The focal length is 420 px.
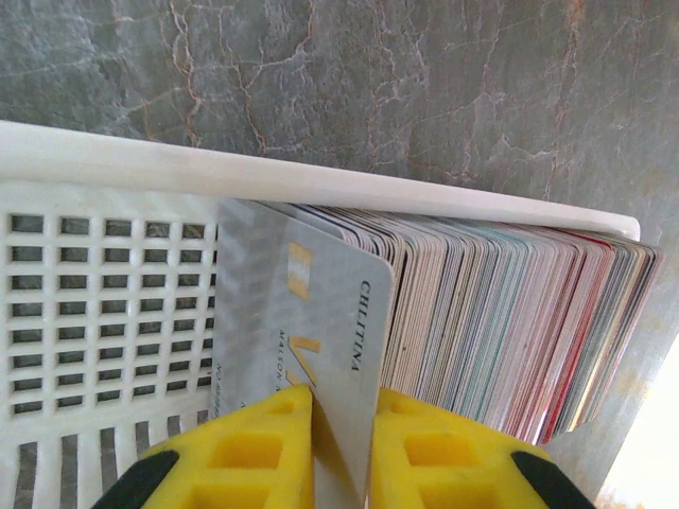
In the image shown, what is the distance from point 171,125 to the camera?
0.108m

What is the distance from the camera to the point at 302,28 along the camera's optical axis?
11.7 cm

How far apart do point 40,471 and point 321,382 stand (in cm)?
9.6

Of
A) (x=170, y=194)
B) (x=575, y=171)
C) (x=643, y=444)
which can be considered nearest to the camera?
(x=170, y=194)

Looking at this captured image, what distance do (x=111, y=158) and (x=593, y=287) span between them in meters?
0.149

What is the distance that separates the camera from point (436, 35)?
141 millimetres

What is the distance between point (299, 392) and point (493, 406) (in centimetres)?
7.7

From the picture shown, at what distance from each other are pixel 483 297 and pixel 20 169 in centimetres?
10.0

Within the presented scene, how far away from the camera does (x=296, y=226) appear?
86 millimetres

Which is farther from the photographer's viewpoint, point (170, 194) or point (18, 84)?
point (170, 194)

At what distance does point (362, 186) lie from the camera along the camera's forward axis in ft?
0.312

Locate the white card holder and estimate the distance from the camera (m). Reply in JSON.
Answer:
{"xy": [107, 309], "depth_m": 0.113}

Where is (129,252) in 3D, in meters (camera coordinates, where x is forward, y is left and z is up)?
(0.111, 0.058, -0.001)

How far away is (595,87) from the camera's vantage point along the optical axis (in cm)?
19.9

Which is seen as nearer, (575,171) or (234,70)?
(234,70)

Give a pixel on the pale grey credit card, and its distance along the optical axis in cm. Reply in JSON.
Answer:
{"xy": [308, 318], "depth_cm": 8.6}

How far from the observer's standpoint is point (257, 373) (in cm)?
10.7

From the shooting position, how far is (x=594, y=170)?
224mm

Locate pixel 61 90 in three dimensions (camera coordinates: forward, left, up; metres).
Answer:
(0.093, 0.064, 0.037)
